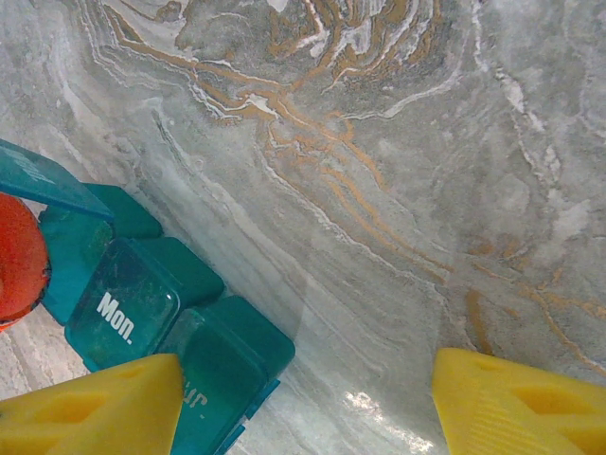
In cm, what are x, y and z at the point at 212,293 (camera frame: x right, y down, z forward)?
(-2.7, 1.9, 10.7)

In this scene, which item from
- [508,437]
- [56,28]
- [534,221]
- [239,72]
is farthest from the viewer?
[56,28]

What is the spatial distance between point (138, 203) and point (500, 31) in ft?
0.38

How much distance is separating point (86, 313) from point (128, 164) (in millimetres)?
53

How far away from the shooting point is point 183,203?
0.12m

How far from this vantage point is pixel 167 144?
0.397ft

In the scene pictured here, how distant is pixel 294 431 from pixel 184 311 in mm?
51

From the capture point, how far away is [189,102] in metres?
0.12

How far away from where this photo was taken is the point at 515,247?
8.8 cm

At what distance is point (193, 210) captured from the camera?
118 mm

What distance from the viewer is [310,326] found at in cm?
10.6

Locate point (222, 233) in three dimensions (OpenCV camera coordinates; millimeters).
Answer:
(-26, 2, 115)

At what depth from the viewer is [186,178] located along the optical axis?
0.12m

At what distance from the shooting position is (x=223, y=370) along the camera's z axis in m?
0.09

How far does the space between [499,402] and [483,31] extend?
8.2cm

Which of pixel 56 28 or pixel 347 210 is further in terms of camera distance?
pixel 56 28

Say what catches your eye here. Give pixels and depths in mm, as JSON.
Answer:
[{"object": "containers", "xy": [143, 303], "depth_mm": 95}]

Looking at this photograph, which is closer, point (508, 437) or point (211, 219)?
point (508, 437)
